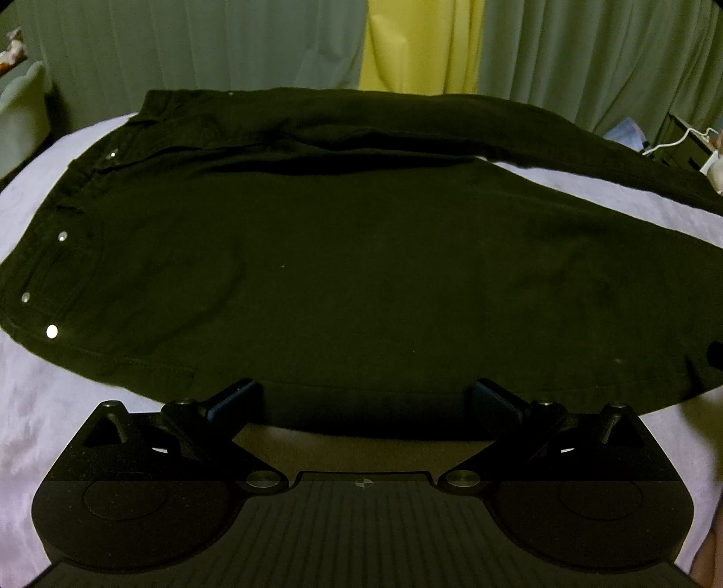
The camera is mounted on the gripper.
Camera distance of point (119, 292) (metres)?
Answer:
Approx. 0.161 m
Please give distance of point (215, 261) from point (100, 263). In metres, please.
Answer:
Approx. 0.090 m
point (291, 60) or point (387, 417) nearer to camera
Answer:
Point (387, 417)
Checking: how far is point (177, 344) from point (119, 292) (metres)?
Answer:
Approx. 0.061 m
